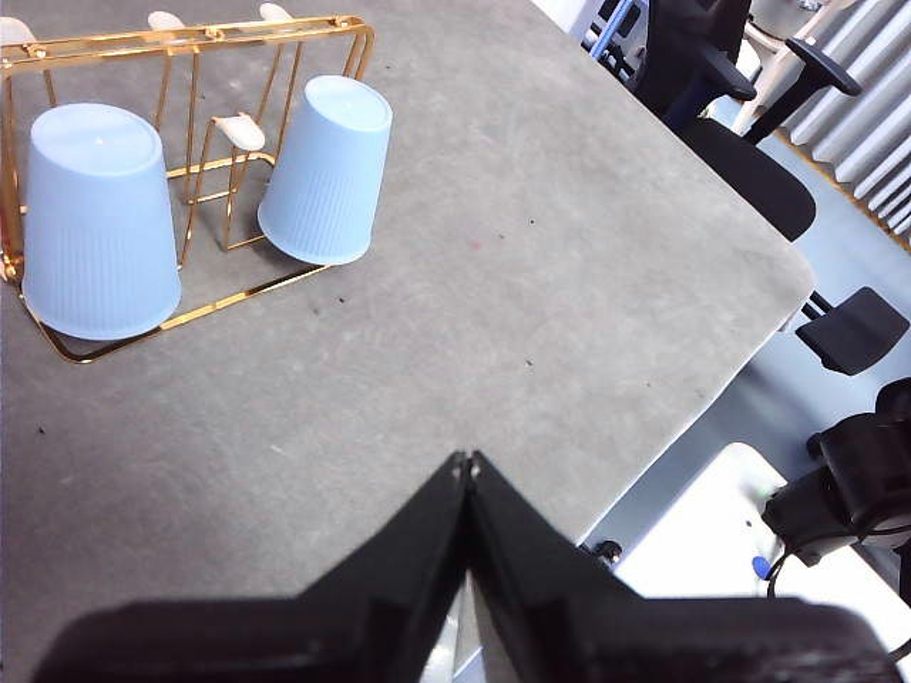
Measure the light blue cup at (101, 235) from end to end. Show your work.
Actual size ≈ 12.6 cm
Opposite edges: (101, 104), (101, 339)
Size in pixels = 339 - 104 = 235 px
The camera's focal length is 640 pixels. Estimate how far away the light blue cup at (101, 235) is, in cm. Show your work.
Distance from the camera = focal length × actual size / size in pixels = 640 × 12.6 / 235 = 34.3 cm
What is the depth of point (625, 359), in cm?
60.1
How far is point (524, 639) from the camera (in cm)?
7.4
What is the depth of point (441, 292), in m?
0.557
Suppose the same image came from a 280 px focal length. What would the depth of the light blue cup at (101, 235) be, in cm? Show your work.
Distance from the camera = focal length × actual size / size in pixels = 280 × 12.6 / 235 = 15.0 cm
